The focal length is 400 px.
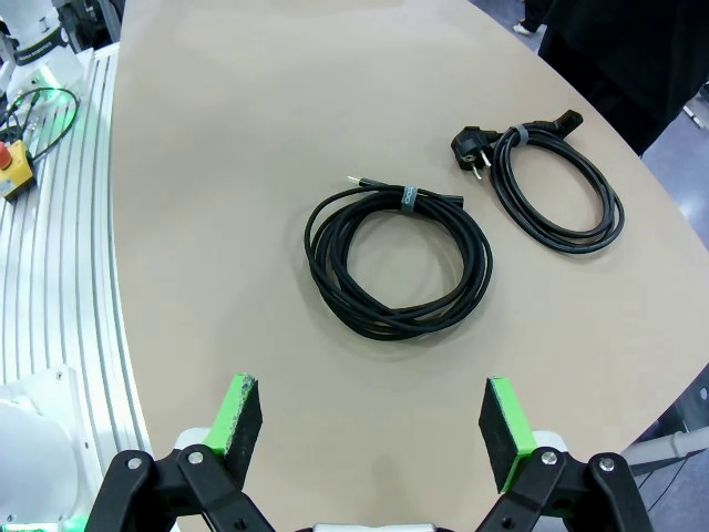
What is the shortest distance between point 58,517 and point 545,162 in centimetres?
66.8

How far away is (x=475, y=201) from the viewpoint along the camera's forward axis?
13.94 inches

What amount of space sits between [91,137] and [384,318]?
0.657 metres

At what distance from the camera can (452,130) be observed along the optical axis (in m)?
0.400

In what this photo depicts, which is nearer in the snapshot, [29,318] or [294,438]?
[294,438]

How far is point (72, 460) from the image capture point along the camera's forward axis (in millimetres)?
336

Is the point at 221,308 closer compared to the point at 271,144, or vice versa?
the point at 221,308

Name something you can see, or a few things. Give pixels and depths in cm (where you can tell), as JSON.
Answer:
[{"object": "chunky plug", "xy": [471, 146], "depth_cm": 35.6}, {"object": "tie band", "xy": [408, 197]}]

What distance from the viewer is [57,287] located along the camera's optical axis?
45.1 cm

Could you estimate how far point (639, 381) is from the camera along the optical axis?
0.276 metres

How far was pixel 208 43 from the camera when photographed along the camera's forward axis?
1.570 ft

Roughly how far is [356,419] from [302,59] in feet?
1.398

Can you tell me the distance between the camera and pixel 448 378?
277 mm

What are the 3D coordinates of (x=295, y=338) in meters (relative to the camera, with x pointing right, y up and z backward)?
(-0.044, -0.047, -0.287)

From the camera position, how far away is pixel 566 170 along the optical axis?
384 mm

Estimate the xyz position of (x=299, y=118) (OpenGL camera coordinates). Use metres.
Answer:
(-0.059, 0.165, -0.399)

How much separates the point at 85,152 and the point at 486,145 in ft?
2.123
